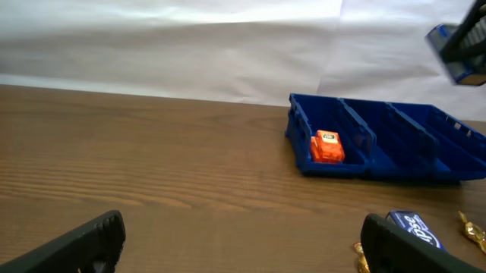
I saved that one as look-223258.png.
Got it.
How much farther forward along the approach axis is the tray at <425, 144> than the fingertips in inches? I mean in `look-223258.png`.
11.1 inches along the approach axis.
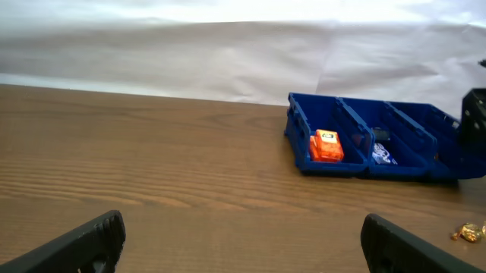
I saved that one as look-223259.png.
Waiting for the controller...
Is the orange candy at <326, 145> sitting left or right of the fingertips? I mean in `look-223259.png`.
Pretty sure it's right.
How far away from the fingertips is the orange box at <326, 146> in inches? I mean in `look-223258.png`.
I'd put it at 12.9 inches.
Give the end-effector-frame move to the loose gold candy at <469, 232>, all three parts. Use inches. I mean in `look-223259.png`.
11.2 inches to the right, 6.8 inches down and 6.8 inches forward from the fingertips.
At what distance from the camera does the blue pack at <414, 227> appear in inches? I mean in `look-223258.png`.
About 11.4 inches from the camera.
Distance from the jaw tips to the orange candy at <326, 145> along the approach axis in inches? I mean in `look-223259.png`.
11.1 inches or so.
